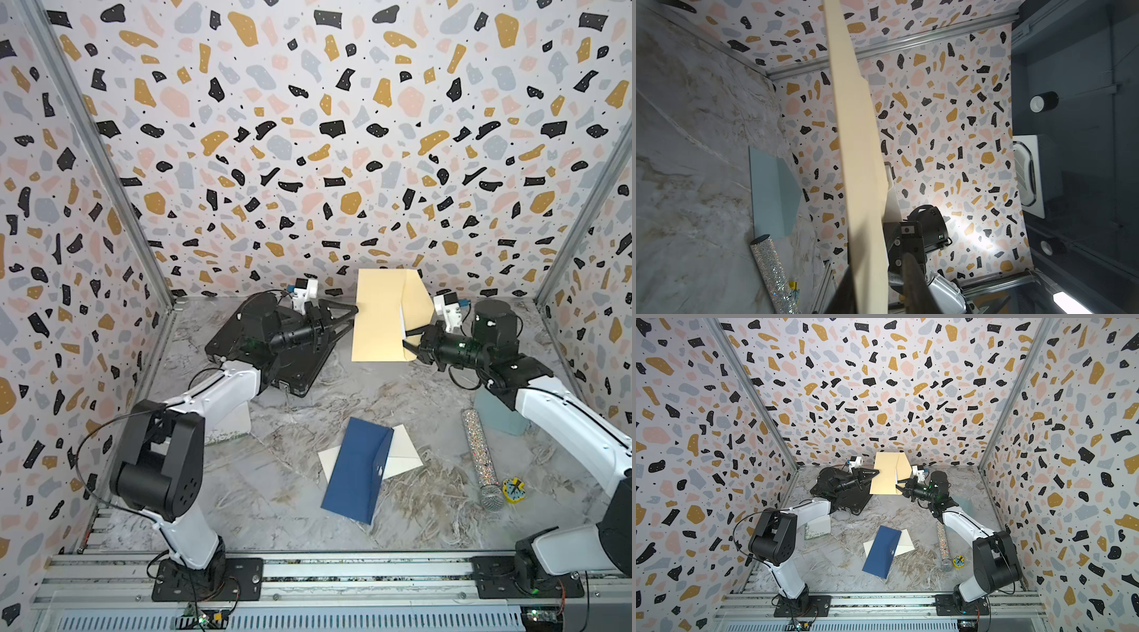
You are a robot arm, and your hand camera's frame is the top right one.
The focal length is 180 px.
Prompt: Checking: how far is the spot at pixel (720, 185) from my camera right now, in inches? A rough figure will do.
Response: 13

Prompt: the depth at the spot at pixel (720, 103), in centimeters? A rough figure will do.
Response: 37

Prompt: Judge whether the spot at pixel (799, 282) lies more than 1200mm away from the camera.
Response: no

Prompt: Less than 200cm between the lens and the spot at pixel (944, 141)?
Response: yes

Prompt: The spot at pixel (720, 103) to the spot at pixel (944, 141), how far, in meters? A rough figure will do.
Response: 0.72

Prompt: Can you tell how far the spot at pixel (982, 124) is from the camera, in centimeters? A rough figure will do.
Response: 77

